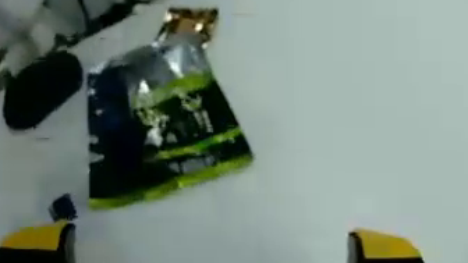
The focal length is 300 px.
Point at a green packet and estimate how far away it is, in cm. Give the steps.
Position in the image: (166, 131)
Edges: (90, 144), (224, 95)
Size in the image = sqrt((224 - 90)**2 + (144 - 95)**2) = 143 px
Actual size ~ 11.3 cm
Distance from the camera = focal length * actual size / size in the image = 300 * 11.3 / 143 = 23.7 cm
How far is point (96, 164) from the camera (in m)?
0.206
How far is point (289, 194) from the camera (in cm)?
17.4
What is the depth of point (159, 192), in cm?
18.6
